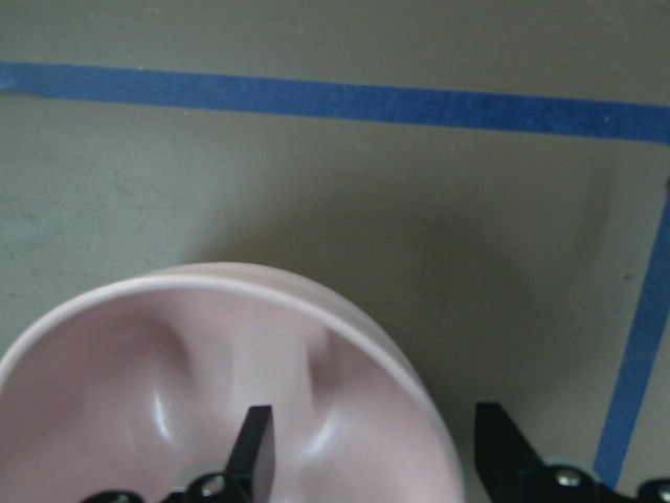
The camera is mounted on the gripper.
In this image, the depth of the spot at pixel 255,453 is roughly 123 mm.
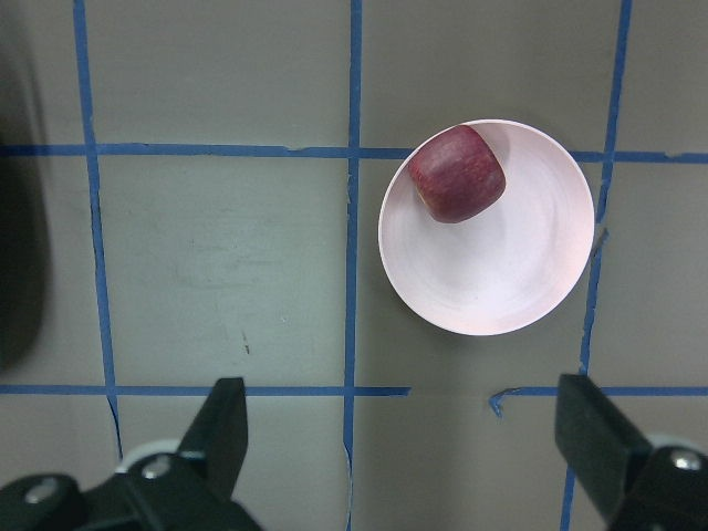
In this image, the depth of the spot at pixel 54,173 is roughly 466 mm.
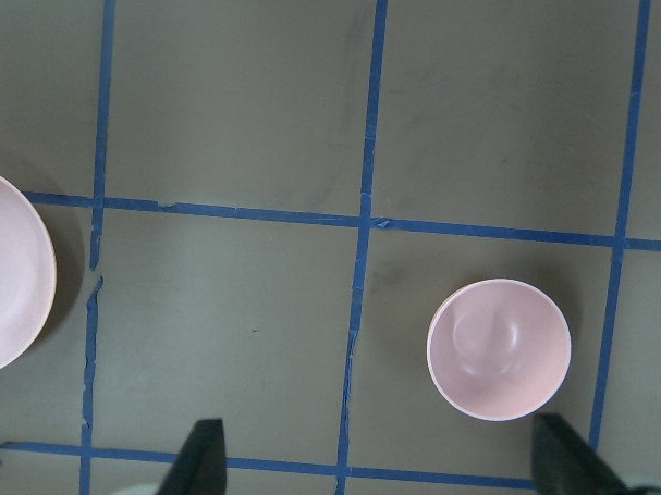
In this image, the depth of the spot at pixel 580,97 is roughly 446 mm.
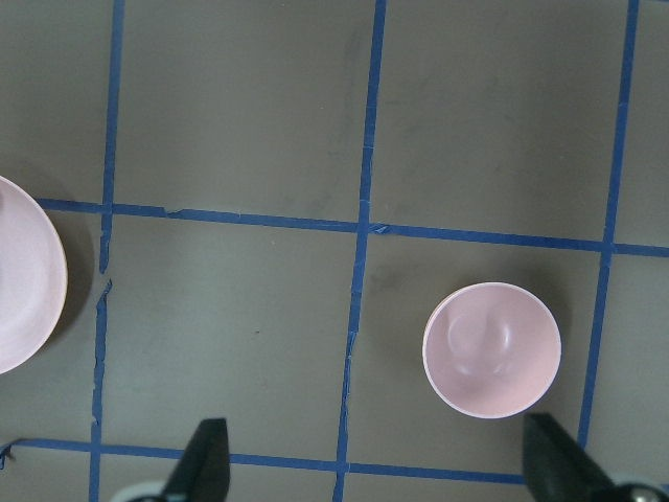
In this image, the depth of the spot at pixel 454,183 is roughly 455 mm.
